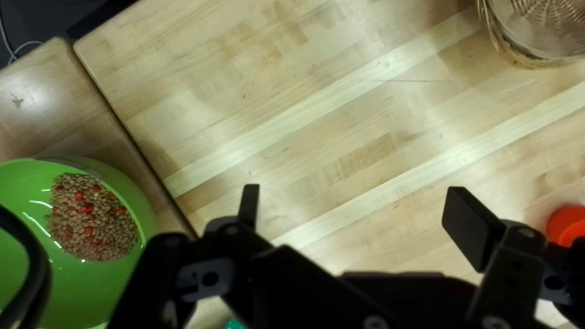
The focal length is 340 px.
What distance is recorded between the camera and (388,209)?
1.346ft

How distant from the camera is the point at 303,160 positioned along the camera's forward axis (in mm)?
394

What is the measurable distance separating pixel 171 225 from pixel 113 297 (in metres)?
0.099

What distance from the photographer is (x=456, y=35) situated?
1.194 ft

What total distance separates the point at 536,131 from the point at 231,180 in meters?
0.363

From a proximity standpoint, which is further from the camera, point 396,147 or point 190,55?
point 396,147

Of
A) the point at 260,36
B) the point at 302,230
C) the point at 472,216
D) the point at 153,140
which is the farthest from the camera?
the point at 302,230

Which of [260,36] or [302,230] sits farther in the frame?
[302,230]

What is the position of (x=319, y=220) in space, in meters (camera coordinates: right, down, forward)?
(0.032, 0.069, 0.412)

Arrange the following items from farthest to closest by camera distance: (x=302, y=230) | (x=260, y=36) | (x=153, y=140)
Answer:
(x=302, y=230) → (x=153, y=140) → (x=260, y=36)

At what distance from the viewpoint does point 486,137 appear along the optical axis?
39.3 centimetres

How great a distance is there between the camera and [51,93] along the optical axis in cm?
37.6

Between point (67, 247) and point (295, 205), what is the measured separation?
0.909ft

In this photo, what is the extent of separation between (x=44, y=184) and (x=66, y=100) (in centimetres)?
9.8

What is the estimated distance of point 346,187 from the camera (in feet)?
1.322

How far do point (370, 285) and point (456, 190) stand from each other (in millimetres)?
82

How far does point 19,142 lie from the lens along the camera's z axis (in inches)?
15.23

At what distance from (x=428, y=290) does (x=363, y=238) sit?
0.337 metres

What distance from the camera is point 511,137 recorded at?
1.292 ft

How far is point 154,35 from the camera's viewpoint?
36.2cm

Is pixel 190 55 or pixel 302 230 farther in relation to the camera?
pixel 302 230

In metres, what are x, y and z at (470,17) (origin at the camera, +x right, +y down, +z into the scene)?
(0.190, -0.158, 0.360)

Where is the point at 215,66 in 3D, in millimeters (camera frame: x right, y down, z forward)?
(-86, -108, 369)
